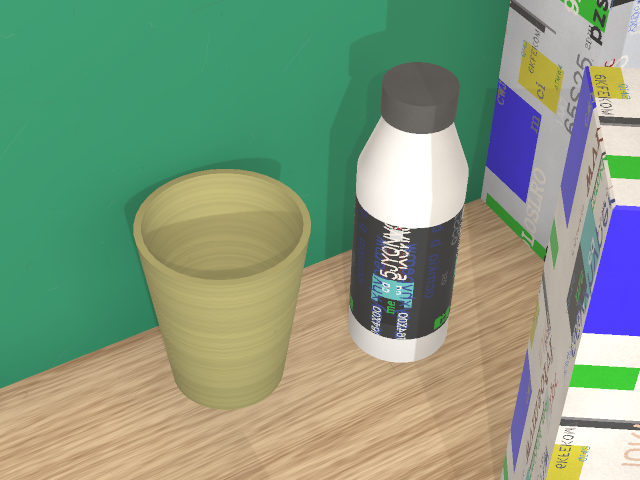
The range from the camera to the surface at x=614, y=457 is 36.6 centimeters.
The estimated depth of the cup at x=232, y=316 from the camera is 45.9 centimeters.
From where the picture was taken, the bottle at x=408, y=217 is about 47.3 centimeters away.
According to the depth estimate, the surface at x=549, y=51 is 52.4 centimeters from the camera.
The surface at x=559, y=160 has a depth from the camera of 54.3 centimeters.
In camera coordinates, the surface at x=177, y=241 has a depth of 50.2 centimeters.
